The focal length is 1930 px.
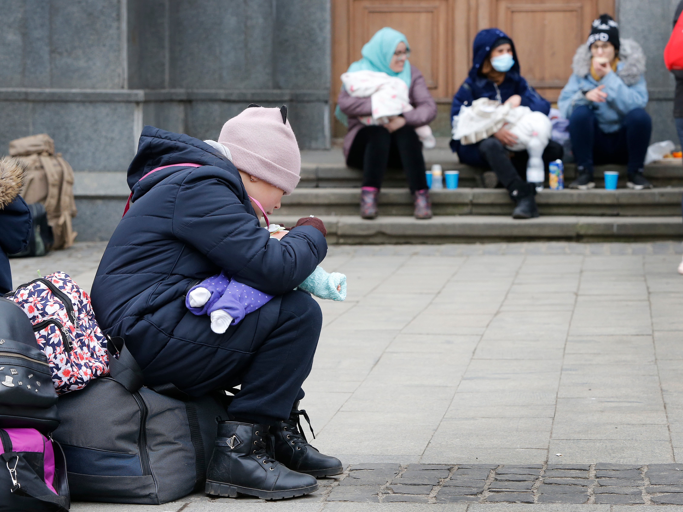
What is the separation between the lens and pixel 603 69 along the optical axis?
16.9m

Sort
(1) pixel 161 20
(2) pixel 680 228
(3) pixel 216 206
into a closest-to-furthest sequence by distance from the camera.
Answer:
1. (3) pixel 216 206
2. (2) pixel 680 228
3. (1) pixel 161 20

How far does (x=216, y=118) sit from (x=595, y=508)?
15615mm

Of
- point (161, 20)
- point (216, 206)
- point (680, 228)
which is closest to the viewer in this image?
point (216, 206)

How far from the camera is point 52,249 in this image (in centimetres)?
1723

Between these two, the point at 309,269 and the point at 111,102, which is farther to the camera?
the point at 111,102

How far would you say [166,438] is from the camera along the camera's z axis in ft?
19.4

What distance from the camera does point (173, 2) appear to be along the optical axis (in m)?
20.6

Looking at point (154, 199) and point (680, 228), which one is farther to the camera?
point (680, 228)

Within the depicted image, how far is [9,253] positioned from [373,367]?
134 inches

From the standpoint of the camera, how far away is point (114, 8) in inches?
714

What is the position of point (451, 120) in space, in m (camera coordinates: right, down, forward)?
(1.08, -1.34, 18.95)

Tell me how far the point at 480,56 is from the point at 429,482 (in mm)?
11146

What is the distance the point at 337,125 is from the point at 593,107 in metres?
6.12

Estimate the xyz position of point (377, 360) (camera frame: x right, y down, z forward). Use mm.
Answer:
(181, 530, 9781)

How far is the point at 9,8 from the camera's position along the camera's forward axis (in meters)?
18.0

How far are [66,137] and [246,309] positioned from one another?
503 inches

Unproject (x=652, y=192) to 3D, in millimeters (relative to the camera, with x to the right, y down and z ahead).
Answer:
(2779, -570, 17228)

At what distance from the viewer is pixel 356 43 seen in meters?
22.3

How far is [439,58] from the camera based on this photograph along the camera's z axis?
875 inches

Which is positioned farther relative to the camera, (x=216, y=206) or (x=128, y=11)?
(x=128, y=11)

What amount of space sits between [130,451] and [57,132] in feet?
42.2

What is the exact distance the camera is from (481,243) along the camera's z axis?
677 inches
